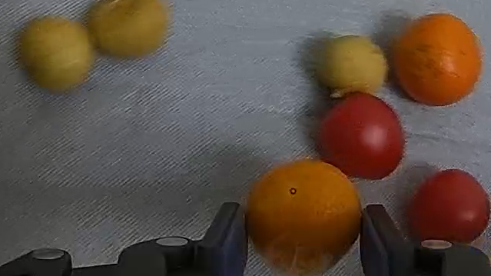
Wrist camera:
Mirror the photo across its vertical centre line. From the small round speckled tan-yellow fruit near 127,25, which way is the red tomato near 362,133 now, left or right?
left
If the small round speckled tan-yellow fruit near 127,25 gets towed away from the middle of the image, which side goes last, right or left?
right
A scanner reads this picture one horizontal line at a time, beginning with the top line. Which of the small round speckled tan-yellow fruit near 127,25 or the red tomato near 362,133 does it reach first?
the small round speckled tan-yellow fruit
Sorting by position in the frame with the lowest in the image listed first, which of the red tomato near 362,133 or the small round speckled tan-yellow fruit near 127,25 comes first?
the red tomato
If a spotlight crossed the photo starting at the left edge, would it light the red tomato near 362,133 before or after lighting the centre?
after
